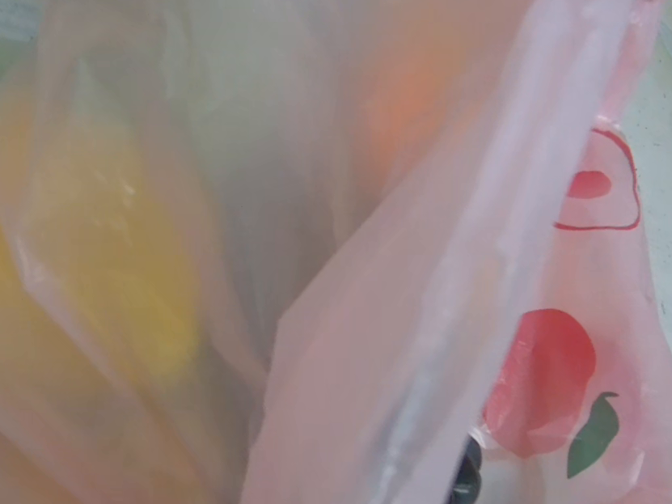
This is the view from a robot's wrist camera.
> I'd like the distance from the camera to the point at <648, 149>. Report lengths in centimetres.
39.9
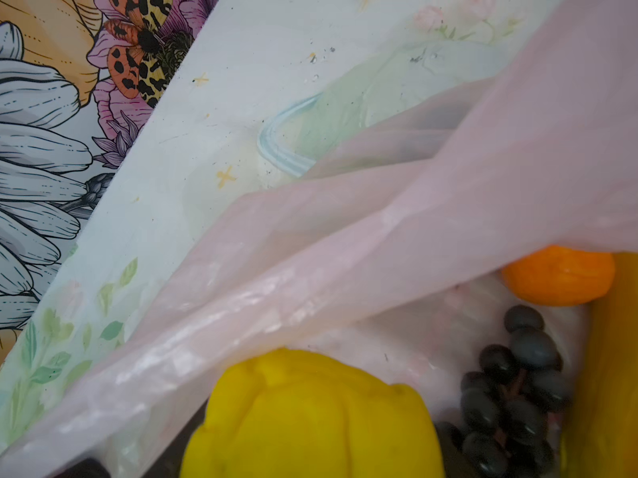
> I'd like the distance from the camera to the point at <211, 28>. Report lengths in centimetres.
33.9
